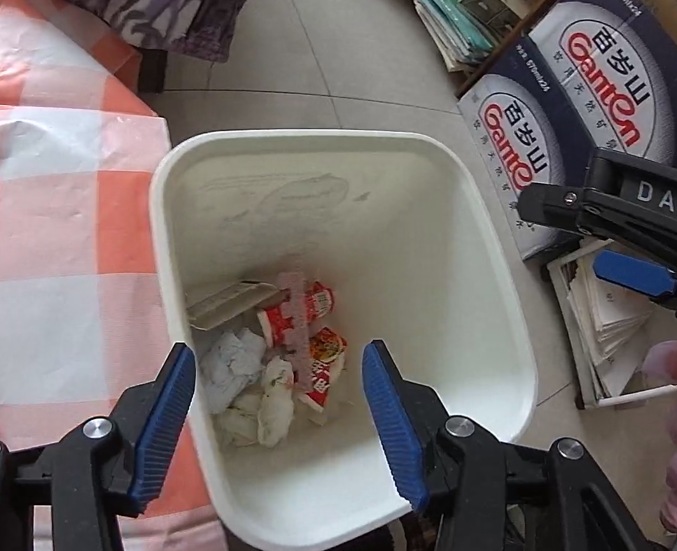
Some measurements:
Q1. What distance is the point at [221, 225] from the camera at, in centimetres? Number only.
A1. 29

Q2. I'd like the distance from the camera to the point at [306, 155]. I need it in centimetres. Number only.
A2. 24

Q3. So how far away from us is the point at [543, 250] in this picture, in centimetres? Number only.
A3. 67

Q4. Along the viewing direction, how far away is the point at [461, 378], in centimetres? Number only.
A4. 31

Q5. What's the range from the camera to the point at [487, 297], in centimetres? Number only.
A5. 28

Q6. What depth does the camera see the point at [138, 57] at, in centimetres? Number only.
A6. 36

